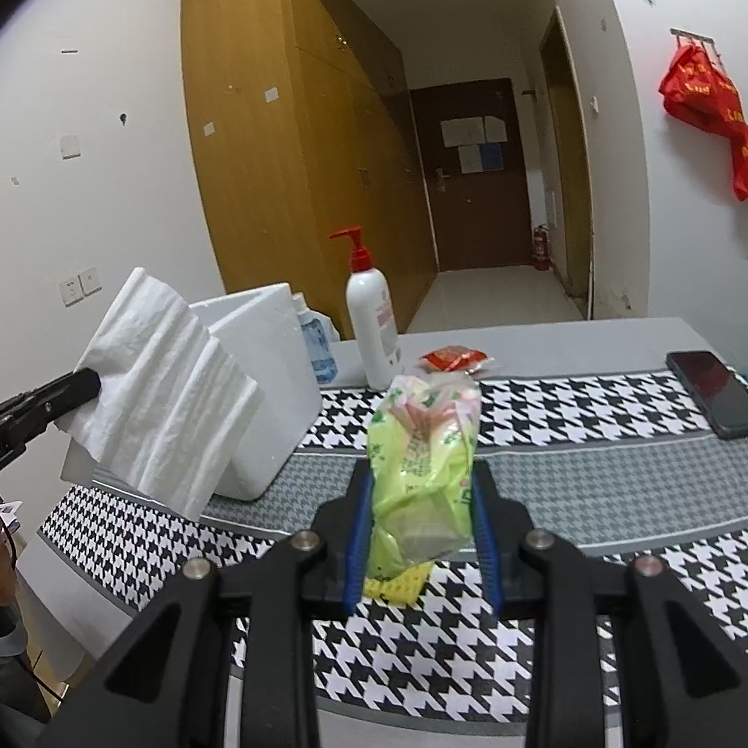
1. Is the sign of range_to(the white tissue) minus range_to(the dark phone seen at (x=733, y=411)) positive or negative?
negative
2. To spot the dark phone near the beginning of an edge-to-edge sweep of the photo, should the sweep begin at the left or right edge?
right
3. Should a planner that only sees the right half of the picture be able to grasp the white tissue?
no
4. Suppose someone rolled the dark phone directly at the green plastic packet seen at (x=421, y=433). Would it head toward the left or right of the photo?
left
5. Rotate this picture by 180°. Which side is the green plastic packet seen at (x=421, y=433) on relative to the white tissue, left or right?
left
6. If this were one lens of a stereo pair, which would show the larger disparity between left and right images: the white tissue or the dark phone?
the white tissue
